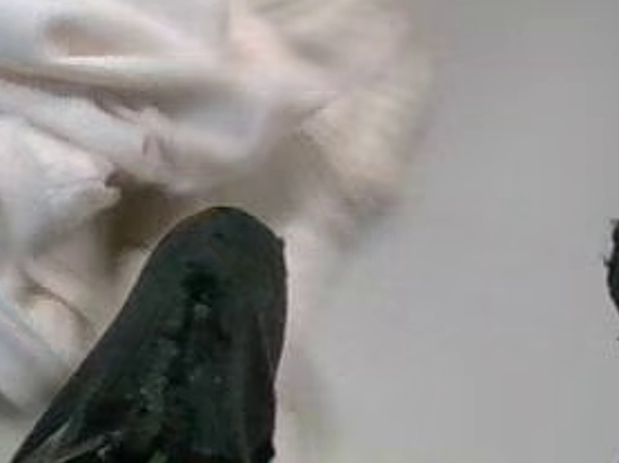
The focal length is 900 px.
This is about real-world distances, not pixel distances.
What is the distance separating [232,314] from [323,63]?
1.140 feet

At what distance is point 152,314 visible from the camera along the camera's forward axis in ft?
0.248

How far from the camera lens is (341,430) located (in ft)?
0.905

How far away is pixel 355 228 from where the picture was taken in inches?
14.71

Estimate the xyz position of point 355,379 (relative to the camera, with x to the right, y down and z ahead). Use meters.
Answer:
(0.015, 0.049, 0.295)

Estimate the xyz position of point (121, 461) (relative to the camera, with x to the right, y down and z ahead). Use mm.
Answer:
(-13, 16, 62)

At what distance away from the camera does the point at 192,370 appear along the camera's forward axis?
2.77 inches

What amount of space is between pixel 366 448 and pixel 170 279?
20.2cm

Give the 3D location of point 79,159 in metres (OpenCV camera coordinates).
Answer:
(-0.058, -0.018, 0.230)

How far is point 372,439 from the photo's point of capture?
274 mm

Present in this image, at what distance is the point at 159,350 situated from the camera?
0.071 meters

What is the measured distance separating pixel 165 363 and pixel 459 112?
0.423 metres

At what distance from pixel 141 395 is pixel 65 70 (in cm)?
17.7

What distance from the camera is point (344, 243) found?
1.192ft

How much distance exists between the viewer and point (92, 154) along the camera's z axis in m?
0.235

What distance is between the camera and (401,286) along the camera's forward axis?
0.342 metres

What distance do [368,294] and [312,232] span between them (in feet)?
0.133

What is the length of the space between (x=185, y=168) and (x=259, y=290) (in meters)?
0.179
